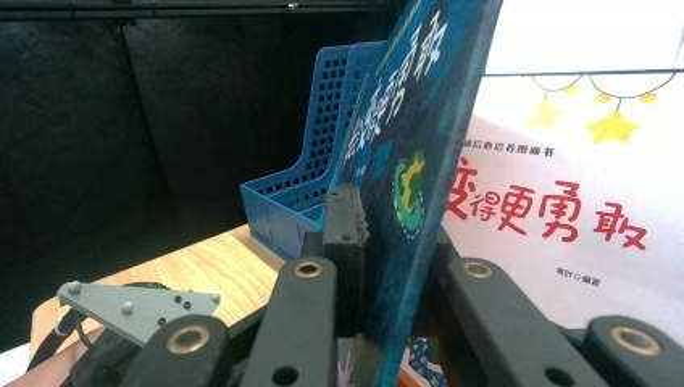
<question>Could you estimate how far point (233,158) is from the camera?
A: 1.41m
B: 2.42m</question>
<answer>A</answer>
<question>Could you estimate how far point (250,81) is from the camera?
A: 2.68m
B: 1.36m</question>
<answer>B</answer>
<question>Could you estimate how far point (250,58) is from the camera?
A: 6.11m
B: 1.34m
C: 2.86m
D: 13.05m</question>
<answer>B</answer>
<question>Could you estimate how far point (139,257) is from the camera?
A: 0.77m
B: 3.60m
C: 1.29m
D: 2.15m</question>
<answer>C</answer>
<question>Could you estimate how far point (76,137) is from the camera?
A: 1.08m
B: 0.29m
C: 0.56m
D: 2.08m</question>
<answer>A</answer>
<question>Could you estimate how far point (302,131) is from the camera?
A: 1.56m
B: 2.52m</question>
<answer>A</answer>
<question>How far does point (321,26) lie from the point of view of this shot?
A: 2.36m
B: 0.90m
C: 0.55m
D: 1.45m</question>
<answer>D</answer>
